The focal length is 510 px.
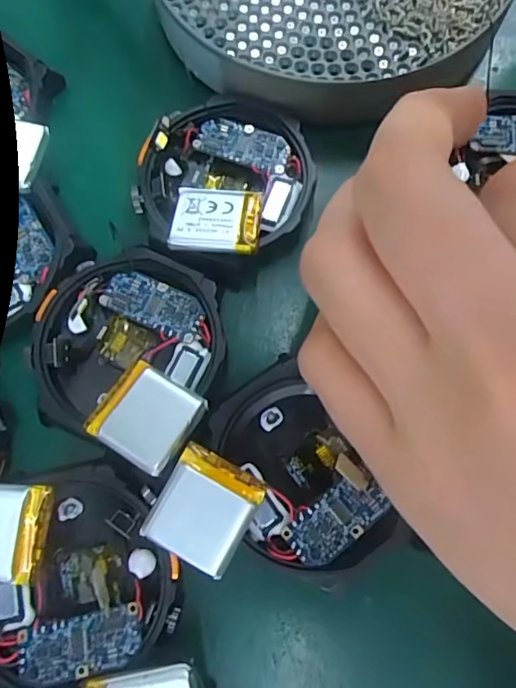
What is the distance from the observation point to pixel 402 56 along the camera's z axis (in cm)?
15.4

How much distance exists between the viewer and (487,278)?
78 millimetres

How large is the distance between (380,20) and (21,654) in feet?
0.641

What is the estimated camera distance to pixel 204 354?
13.3cm

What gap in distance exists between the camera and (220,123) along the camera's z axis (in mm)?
150

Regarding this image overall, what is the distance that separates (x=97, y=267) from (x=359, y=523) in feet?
0.306

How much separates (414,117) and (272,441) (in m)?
0.081

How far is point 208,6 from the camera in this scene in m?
0.160

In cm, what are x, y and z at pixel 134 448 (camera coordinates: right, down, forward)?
(-2.9, 2.4, 11.8)

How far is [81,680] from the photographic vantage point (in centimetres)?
10.9

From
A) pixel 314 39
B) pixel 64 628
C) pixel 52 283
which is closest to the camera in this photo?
pixel 64 628

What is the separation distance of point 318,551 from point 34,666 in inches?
2.65

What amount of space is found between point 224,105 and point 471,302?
10.4 cm

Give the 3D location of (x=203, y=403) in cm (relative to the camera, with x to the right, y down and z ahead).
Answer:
(-1.3, 1.4, 12.2)

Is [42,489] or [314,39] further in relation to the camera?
[314,39]

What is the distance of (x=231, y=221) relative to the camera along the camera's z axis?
5.23 inches

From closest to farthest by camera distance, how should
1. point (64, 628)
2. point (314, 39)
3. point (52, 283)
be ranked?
1. point (64, 628)
2. point (52, 283)
3. point (314, 39)

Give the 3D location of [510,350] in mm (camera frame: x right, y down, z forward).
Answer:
(36, 1, 72)

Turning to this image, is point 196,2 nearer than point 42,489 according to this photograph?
No

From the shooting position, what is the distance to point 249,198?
13.9cm

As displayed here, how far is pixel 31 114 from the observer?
149 mm

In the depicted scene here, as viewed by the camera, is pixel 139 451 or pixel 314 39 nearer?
pixel 139 451
